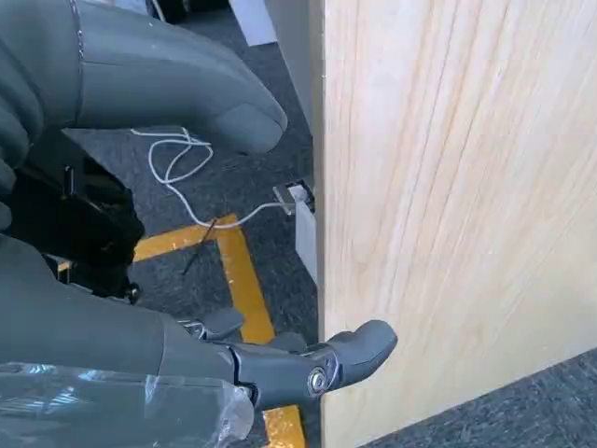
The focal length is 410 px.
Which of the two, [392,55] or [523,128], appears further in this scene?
[523,128]

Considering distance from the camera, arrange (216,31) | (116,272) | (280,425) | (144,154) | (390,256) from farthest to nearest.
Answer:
(216,31)
(144,154)
(280,425)
(116,272)
(390,256)

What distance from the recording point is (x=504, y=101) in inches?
8.71

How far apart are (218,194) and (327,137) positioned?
898mm

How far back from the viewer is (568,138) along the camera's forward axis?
26.4cm

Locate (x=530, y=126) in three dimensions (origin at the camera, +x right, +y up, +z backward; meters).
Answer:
(0.138, 0.058, -0.243)

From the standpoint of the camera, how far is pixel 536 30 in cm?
19.7

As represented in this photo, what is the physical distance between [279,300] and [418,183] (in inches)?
24.96

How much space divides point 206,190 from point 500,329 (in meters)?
0.803

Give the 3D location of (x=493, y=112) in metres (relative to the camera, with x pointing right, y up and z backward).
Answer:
(0.107, 0.061, -0.225)

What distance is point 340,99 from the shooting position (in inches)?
7.25

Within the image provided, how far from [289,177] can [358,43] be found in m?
0.937

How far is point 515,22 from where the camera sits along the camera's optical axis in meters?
0.190

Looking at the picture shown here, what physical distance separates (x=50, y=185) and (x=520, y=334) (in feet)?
1.808

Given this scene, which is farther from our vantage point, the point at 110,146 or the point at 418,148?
the point at 110,146

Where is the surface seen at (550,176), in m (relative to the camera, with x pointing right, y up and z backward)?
(0.177, 0.033, -0.287)

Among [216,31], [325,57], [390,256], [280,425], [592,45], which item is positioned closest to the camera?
[325,57]

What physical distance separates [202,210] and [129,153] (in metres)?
0.359

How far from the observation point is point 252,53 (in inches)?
63.34

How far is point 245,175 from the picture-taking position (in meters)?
1.112

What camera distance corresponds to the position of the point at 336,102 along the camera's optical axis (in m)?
0.184

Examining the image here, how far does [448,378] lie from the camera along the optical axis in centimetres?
53.2

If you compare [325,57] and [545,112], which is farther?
[545,112]
